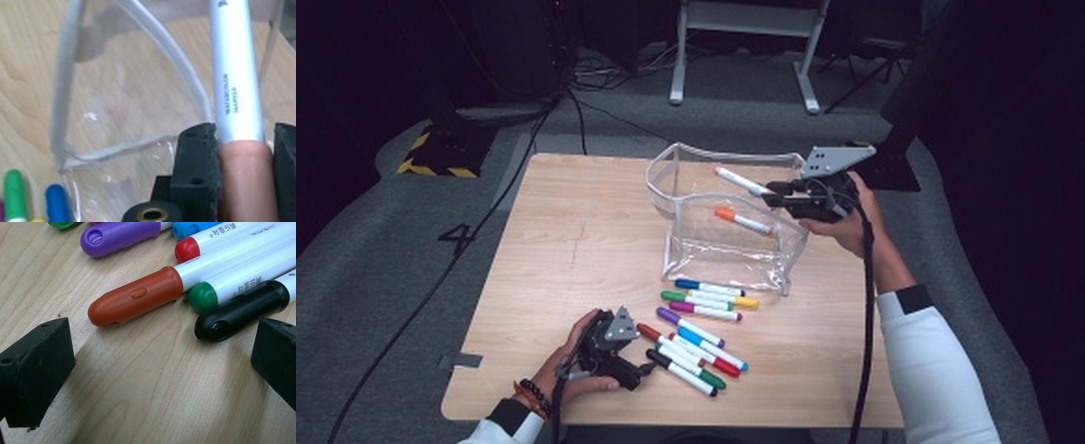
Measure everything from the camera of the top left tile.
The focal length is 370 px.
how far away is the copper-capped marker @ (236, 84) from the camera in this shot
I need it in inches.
approximately 4.8 in
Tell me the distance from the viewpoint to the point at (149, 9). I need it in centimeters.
approximately 29.2 cm
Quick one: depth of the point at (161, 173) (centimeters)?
approximately 35.6 cm
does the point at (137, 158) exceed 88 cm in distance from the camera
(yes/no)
no
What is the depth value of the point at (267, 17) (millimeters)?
approximately 283 mm
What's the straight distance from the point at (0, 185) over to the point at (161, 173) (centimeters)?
approximately 13.8 cm
